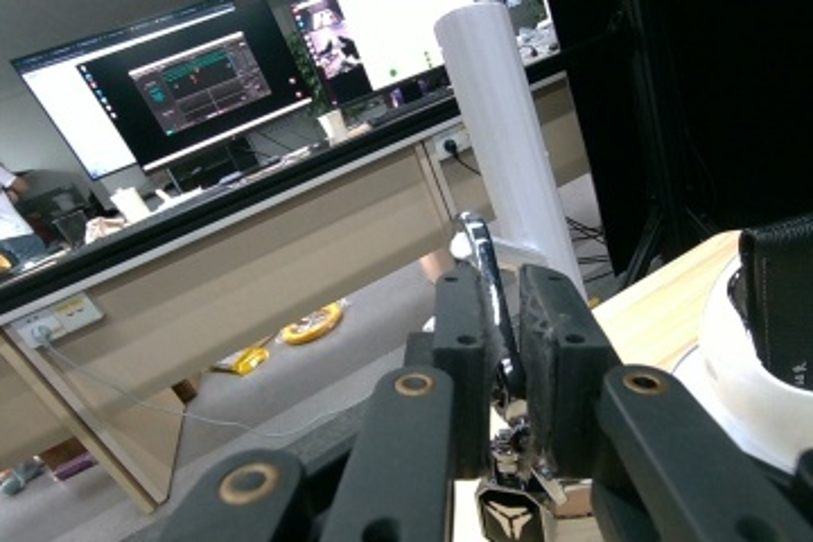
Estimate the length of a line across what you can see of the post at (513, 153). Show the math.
Actual span ≈ 2.1 cm
Endpoints: (477, 164), (544, 144)
Span in pixels = sqrt((544 - 477)^2 + (164 - 144)^2) = 70 px
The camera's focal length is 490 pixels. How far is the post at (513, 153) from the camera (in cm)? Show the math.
Depth = focal length * actual span / span in pixels = 490 * 2.1 / 70 = 14.7 cm
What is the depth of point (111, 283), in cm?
136.0
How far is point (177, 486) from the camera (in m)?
1.655
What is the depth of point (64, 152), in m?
3.916
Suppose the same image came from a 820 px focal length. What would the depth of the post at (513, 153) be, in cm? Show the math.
Depth = focal length * actual span / span in pixels = 820 * 2.1 / 70 = 24.6 cm
